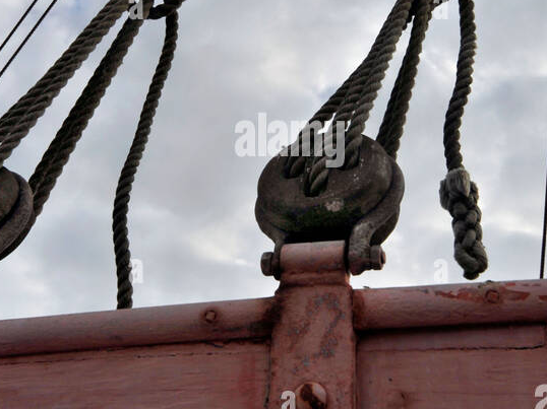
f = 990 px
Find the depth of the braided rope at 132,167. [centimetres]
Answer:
116.1 cm
